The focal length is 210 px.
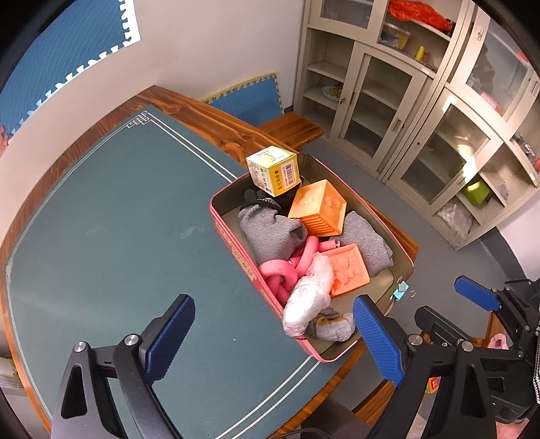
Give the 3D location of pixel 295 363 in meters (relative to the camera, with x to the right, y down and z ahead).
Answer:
(0.029, 0.162, 0.230)

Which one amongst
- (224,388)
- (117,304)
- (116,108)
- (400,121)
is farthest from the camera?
(400,121)

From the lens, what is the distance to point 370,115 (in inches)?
47.53

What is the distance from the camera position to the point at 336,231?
260 millimetres

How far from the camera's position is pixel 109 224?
0.975 ft

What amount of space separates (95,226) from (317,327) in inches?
16.51

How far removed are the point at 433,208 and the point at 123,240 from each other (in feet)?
5.400

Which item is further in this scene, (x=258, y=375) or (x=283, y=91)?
(x=283, y=91)

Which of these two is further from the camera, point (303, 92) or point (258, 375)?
point (303, 92)

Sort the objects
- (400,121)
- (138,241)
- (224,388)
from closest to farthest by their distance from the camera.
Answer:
(224,388), (138,241), (400,121)

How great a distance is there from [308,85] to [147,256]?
162.2 centimetres

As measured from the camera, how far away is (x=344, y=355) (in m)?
0.235

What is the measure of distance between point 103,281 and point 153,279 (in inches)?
4.17

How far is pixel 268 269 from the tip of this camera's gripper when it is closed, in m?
0.090

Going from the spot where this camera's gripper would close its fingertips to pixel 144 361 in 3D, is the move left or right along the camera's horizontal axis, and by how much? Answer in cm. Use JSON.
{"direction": "left", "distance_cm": 4.9}

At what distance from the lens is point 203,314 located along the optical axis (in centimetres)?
25.2

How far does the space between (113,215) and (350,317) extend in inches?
16.57

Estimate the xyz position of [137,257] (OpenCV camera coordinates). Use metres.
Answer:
(-0.213, 0.032, 0.277)

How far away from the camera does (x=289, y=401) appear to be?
0.207 m

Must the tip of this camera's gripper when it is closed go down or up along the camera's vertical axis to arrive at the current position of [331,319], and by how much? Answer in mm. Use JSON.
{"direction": "down", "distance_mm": 62}

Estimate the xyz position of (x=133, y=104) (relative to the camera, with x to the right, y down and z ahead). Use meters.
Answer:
(-0.477, -0.453, 0.483)

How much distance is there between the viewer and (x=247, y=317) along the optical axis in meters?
0.253

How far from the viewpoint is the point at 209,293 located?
0.263m

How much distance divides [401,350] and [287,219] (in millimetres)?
202

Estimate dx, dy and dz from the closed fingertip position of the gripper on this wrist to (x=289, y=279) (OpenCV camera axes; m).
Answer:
(0.019, 0.013, 0.098)

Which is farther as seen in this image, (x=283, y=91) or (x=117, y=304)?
(x=283, y=91)

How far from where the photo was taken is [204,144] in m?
0.379
